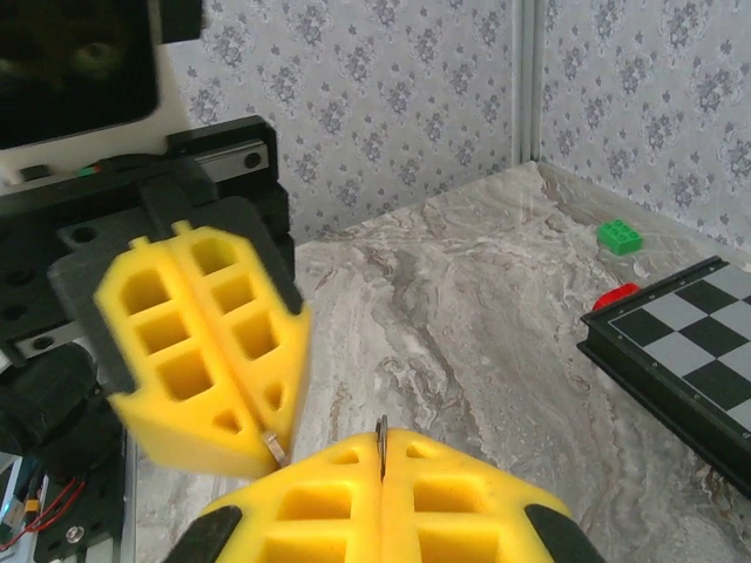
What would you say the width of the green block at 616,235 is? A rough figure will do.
around 2 inches
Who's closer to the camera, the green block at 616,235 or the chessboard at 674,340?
the chessboard
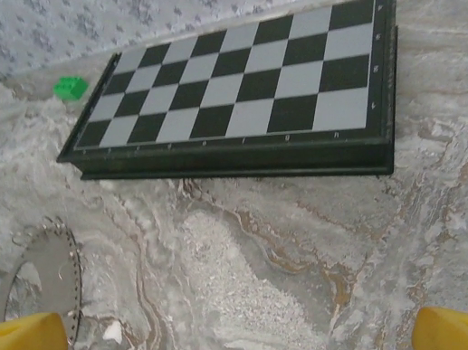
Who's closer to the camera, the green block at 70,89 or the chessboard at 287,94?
the chessboard
